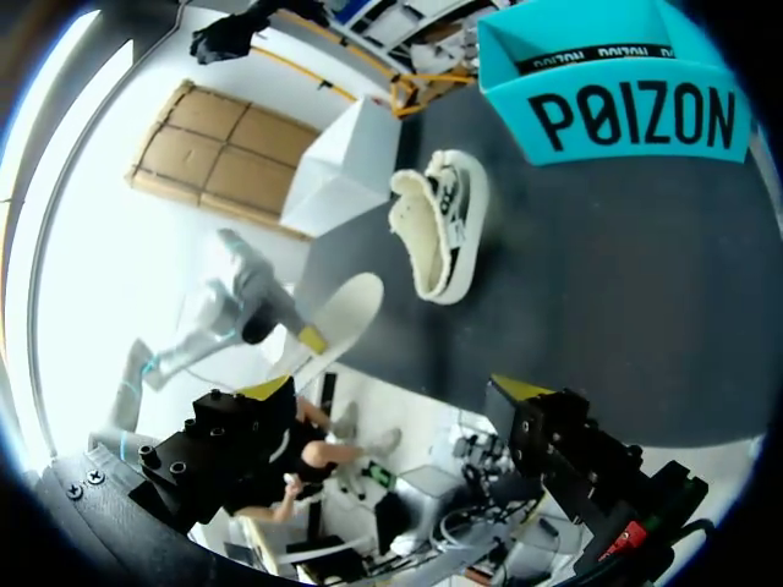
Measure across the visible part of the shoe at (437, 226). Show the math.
True span ≈ 13.6 cm
Opposite edges: (390, 225), (480, 228)
Apparent span = √((480 − 390)² + (228 − 225)²) = 90 px
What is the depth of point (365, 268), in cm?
58.1
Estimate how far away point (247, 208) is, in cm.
131.2
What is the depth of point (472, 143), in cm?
42.2
